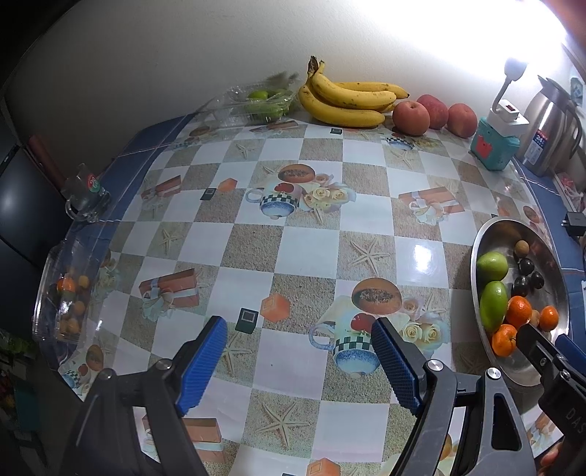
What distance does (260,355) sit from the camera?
0.663ft

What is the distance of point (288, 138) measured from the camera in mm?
352

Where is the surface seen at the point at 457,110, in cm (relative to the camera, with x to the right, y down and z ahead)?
(33.8, -30.9, 30.4)

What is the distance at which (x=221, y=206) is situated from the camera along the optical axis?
297 mm

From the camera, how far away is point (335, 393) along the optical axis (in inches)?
7.05

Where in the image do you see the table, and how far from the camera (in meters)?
(304, 253), 0.251 meters

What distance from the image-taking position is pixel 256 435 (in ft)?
0.536

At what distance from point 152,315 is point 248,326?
13.0 cm

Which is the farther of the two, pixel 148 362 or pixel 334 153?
pixel 334 153

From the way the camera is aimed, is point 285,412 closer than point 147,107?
Yes

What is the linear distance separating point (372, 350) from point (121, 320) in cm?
31.5

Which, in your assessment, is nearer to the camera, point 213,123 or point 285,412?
point 285,412

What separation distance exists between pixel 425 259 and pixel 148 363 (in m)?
0.350

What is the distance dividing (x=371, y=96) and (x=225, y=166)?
0.948ft

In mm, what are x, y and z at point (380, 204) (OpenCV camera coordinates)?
(108, -69, 271)

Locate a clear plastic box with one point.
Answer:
(66, 289)

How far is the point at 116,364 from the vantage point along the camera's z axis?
0.201m

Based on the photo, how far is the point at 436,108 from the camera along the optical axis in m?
0.312

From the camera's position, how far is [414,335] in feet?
0.636
